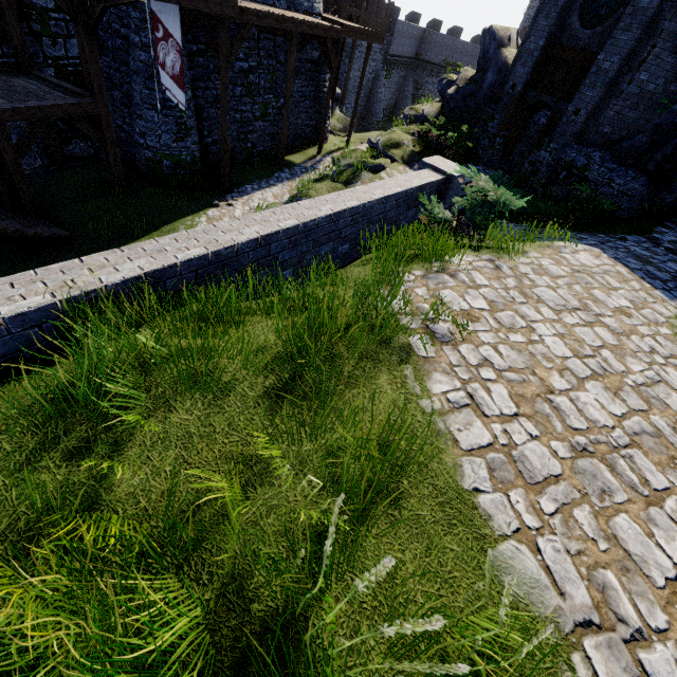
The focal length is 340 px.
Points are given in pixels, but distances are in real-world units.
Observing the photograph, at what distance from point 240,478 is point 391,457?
102 cm

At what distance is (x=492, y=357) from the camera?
3.55 meters

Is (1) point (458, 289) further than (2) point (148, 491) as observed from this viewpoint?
Yes

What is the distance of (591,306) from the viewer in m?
4.87

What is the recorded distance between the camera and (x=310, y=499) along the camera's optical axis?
2145 mm

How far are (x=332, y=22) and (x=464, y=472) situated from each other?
24.4 metres

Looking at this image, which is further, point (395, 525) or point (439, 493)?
point (439, 493)

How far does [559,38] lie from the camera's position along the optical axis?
1294 cm

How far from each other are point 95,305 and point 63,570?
2233mm

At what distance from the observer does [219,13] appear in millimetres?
10516

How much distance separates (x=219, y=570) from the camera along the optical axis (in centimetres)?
183

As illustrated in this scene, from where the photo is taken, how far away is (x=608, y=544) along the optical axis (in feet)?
7.75

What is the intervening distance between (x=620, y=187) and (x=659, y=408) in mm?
10589

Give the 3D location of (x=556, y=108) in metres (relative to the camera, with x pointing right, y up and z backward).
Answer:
(8.45, 8.90, -13.09)

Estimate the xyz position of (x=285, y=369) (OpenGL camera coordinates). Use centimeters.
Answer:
(-45, -26, -286)

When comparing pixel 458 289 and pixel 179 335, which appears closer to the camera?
pixel 179 335

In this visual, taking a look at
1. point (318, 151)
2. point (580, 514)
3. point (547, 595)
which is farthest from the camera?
point (318, 151)

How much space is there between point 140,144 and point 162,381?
583 inches

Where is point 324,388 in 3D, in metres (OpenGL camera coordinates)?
(-0.11, -0.39, -2.61)

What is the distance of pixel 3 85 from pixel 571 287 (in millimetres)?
15480

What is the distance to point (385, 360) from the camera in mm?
3176

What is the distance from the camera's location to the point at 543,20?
1319cm

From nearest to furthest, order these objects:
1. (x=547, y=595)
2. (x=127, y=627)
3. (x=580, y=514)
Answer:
(x=127, y=627) < (x=547, y=595) < (x=580, y=514)
